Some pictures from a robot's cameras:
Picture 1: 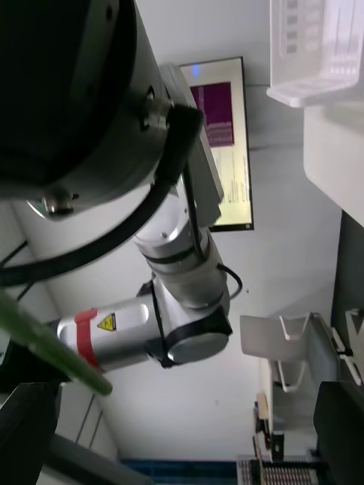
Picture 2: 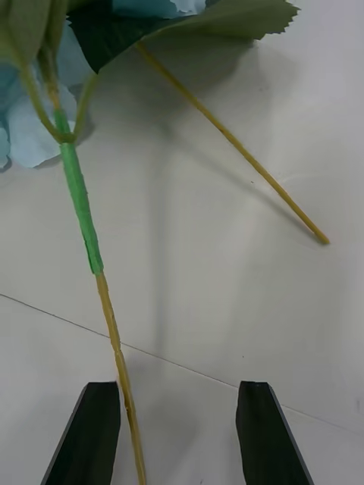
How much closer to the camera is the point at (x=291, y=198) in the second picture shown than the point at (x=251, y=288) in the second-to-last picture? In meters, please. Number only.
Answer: 2.65
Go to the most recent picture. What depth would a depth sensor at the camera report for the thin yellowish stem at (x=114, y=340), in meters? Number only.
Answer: 0.12
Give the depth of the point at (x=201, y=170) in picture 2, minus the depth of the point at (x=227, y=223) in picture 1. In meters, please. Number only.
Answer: -1.77
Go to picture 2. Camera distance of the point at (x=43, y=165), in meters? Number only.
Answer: 0.13
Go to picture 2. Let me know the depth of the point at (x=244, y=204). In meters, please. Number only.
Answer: 0.14
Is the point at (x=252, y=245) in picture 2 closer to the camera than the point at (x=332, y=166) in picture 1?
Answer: Yes
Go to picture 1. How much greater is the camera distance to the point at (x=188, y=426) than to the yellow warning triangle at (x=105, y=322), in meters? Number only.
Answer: 3.58
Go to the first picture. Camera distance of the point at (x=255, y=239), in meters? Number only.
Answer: 2.50
